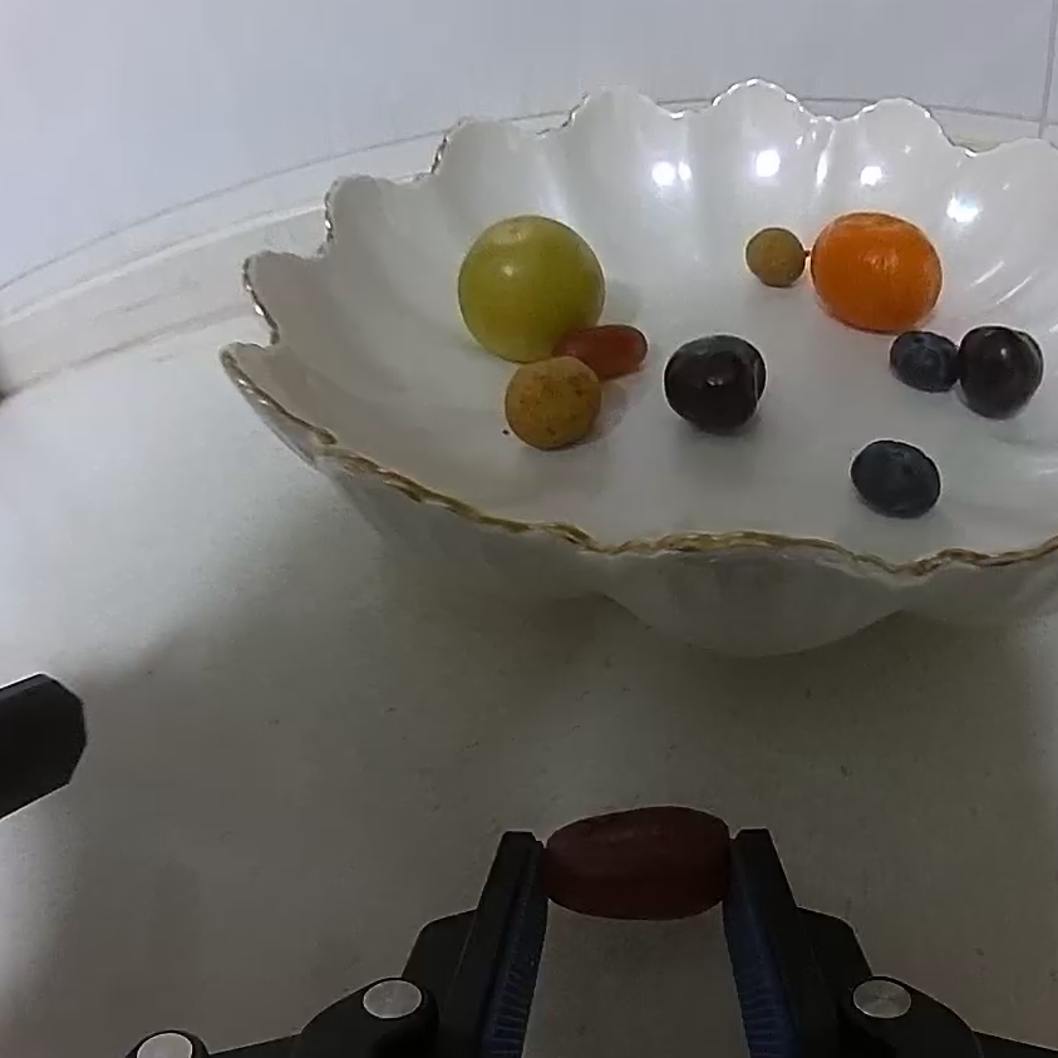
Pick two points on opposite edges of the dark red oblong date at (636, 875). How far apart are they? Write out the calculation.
True size ≈ 1.8 cm
Edges: (636, 810), (636, 919)
Size in pixels = 919 - 810 = 109 px
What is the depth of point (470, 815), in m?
0.153
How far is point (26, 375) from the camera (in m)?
0.323
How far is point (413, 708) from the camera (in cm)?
17.1
